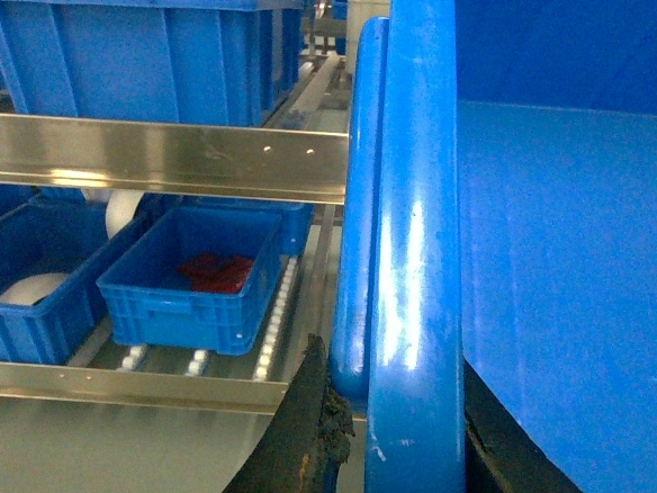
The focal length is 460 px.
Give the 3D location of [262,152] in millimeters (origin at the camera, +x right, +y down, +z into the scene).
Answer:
(-79, -114, 556)

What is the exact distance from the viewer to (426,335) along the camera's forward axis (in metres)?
0.073

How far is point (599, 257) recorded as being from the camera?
0.256 metres

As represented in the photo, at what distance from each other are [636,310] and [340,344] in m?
0.233

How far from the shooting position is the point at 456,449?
0.066 meters

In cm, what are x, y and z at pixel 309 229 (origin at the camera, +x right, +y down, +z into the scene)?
(-6.0, -5.8, 151.5)

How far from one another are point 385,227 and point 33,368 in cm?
115.0

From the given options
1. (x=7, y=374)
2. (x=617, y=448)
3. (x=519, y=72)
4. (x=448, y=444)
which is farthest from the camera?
(x=7, y=374)

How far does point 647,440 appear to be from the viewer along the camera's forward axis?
0.212 m

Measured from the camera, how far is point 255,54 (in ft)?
1.950

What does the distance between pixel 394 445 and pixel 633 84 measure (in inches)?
11.90

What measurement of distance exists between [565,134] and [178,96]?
0.497 meters

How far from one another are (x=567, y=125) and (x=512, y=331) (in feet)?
0.479

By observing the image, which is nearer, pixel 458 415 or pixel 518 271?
pixel 458 415

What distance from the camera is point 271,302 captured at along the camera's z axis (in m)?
1.281

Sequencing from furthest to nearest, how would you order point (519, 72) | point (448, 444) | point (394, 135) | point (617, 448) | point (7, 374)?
point (7, 374) → point (519, 72) → point (617, 448) → point (394, 135) → point (448, 444)

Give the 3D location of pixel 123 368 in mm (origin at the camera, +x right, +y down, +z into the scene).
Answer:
(-459, 274, 1029)

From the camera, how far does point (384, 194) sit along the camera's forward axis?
0.288 ft

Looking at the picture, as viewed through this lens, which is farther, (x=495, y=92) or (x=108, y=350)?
(x=108, y=350)

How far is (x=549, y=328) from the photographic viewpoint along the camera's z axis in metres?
0.235

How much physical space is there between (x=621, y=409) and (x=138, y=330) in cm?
102.5

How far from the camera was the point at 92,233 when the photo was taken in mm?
1343

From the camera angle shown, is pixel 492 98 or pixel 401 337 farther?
pixel 492 98
